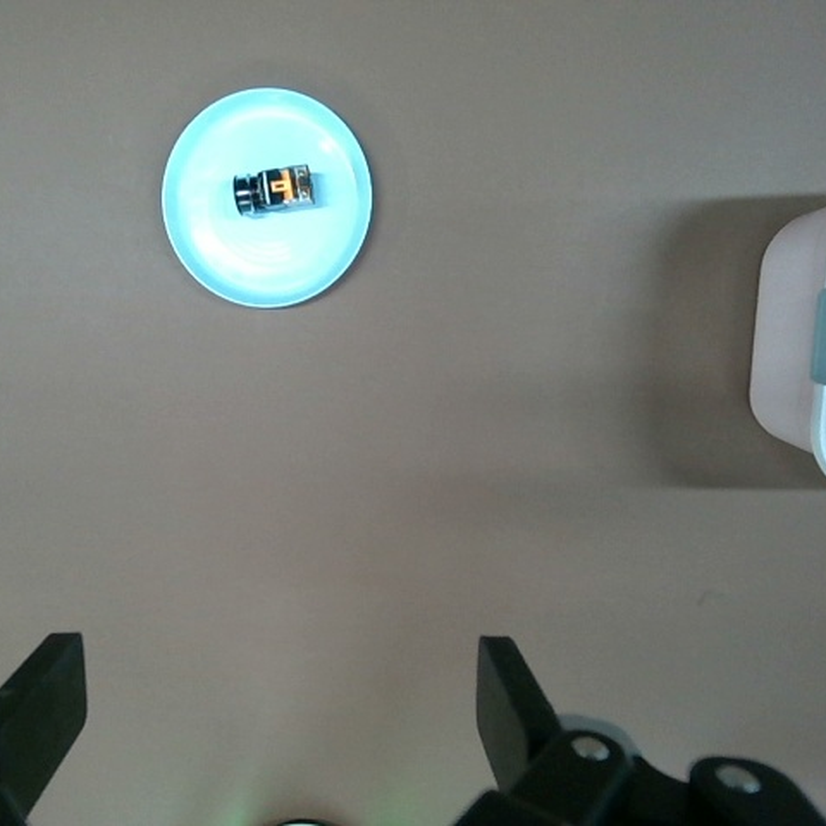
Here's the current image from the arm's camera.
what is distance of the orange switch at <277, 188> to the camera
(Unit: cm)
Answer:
Maybe 56.3 centimetres.
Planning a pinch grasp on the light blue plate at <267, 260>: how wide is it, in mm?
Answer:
About 187 millimetres.
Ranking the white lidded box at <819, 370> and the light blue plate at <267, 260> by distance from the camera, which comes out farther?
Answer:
the light blue plate
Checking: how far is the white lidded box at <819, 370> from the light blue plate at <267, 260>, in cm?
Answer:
~43.1 centimetres
